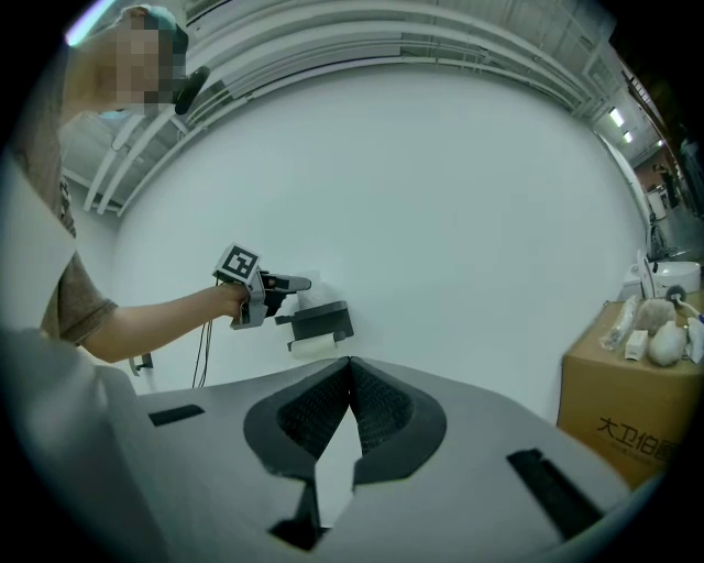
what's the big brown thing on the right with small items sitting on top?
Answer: it's a cardboard box.
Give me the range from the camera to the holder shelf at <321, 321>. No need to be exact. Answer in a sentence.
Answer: That's 445 mm.
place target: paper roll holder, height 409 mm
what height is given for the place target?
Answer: the height given is 409 mm.
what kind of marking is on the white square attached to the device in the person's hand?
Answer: it has a black-and-white square marker pattern, like a fiducial tag.
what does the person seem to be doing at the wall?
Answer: handling paper at a wall-mounted roll holder
